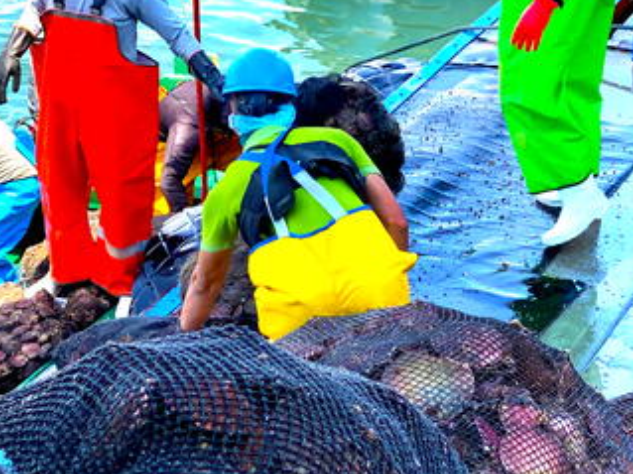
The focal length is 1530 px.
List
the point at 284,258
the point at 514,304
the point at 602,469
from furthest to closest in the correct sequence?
the point at 514,304 > the point at 284,258 > the point at 602,469

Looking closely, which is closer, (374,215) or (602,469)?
(602,469)

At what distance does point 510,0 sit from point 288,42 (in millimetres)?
8762

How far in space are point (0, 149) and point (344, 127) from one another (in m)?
3.41

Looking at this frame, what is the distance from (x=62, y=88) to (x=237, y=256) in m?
1.68

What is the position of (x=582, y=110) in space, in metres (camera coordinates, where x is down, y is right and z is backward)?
(-0.56, 1.17, -6.69)

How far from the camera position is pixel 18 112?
1299 cm

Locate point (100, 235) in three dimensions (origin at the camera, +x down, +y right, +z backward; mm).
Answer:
(-8, -1024, -7384)

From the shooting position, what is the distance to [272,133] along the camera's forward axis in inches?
182

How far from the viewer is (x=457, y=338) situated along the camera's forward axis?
3.28m

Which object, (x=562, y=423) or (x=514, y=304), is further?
(x=514, y=304)

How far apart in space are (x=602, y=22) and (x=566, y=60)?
262mm

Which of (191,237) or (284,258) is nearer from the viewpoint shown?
(284,258)

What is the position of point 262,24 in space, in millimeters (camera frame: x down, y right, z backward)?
(-2166, -542, -15806)

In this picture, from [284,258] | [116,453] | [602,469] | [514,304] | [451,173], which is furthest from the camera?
[451,173]

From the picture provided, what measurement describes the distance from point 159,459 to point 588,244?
4753mm

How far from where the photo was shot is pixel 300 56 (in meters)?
15.0

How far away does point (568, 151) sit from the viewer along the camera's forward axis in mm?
6659

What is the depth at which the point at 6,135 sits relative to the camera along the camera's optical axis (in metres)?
9.20

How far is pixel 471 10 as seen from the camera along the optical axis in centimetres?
1544

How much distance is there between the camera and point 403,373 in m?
3.17

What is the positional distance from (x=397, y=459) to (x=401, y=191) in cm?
490

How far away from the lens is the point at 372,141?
6.25m
